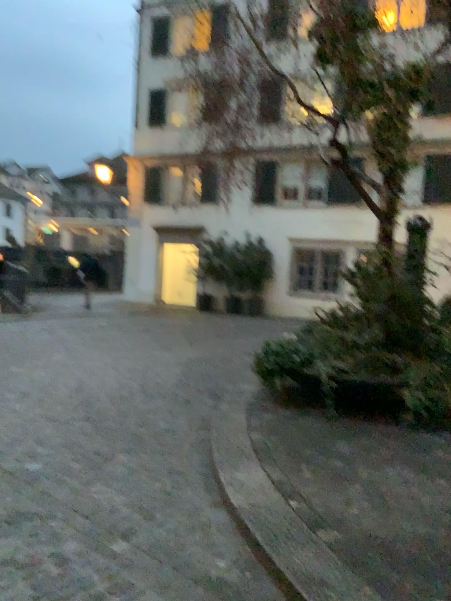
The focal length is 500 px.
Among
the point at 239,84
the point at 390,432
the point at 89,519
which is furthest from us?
the point at 239,84

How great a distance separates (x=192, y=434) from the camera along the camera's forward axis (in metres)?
4.04

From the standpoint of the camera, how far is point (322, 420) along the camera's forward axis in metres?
4.35

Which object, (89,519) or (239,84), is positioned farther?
(239,84)

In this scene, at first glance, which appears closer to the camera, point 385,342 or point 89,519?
point 89,519

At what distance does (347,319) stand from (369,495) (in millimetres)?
2417

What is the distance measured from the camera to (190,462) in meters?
3.49

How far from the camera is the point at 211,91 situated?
4203 mm

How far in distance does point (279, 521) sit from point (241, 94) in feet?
11.3

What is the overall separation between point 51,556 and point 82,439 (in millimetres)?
1606

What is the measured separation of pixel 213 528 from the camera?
2570mm

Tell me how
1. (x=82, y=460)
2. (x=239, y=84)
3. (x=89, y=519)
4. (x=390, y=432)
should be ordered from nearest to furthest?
(x=89, y=519) → (x=82, y=460) → (x=390, y=432) → (x=239, y=84)

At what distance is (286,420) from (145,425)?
1.20m

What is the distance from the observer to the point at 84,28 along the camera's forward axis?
4387mm

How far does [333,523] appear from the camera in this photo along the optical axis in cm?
245

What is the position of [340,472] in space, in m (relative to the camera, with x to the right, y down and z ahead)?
(0.71, 1.10, 3.06)

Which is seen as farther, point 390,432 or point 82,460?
point 390,432

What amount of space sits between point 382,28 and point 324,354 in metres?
2.78

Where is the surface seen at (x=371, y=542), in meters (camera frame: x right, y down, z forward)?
(0.67, 1.14, 2.28)

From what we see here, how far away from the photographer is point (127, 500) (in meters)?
2.85

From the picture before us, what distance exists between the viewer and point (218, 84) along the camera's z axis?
13.9 ft

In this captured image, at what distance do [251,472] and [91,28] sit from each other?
393 cm

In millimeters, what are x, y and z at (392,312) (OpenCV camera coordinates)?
(1627, 178, 4832)
